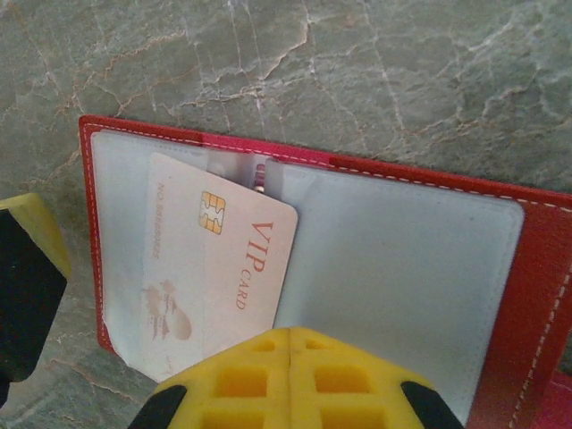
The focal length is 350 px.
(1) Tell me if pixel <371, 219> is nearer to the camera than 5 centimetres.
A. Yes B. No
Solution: B.
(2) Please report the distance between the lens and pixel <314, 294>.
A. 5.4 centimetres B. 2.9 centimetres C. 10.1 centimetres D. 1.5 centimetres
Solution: C.
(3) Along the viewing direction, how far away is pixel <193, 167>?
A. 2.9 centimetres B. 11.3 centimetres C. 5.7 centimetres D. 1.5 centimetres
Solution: B.
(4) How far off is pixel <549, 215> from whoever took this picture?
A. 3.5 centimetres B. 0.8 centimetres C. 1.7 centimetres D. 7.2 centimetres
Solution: D.
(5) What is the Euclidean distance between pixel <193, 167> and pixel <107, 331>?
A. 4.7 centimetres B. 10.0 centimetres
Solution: B.
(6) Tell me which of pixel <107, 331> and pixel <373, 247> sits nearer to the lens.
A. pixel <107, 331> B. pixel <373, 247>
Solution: B.
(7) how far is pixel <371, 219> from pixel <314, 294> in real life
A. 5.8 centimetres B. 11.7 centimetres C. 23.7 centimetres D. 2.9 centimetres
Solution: D.
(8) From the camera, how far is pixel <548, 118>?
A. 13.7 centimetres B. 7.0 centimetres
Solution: B.
